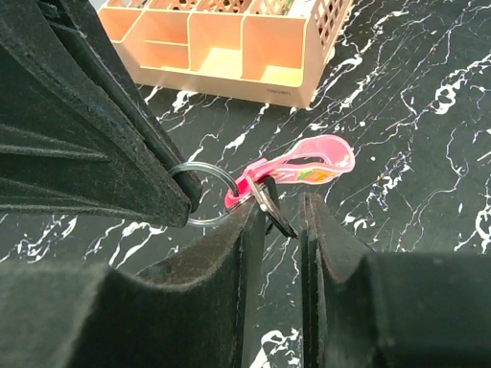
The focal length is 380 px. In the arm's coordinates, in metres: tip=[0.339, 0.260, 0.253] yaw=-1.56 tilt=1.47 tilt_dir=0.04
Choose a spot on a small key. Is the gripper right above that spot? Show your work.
Small key: pixel (266, 194)
Going straight down, the gripper lands at: (354, 314)
Error right in the picture ≈ -0.003 m
Error up in the picture ≈ -0.003 m
Picture right, in the arm's axes = (cos(yaw), sin(yaw)) = (cos(-1.56), sin(-1.56)) = (0.011, -1.000)
Picture up, in the arm's axes = (-sin(yaw), cos(yaw)) = (1.000, 0.011)
Move = error right · picture right + error up · picture up = -0.003 · (0.011, -1.000) + (-0.003) · (1.000, 0.011) = (-0.003, 0.003) m
Goal = tip + move = (0.339, 0.260) + (-0.003, 0.003) = (0.336, 0.263) m
Length of the move = √((-0.003)² + 0.003²) = 0.004 m
Lined up (within 0.02 m)? 0.004 < 0.02, so yes
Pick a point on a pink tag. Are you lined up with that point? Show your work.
Pink tag: pixel (257, 170)
Going straight down, the gripper lands at: (354, 314)
Error right in the picture ≈ -0.008 m
Error up in the picture ≈ 0.011 m
Picture right, in the arm's axes = (cos(yaw), sin(yaw)) = (cos(-1.56), sin(-1.56)) = (0.011, -1.000)
Picture up, in the arm's axes = (-sin(yaw), cos(yaw)) = (1.000, 0.011)
Move = error right · picture right + error up · picture up = -0.008 · (0.011, -1.000) + 0.011 · (1.000, 0.011) = (0.011, 0.008) m
Goal = tip + move = (0.339, 0.260) + (0.011, 0.008) = (0.350, 0.268) m
Length of the move = √(0.011² + 0.008²) = 0.014 m
Lined up (within 0.02 m)? 0.014 < 0.02, so yes
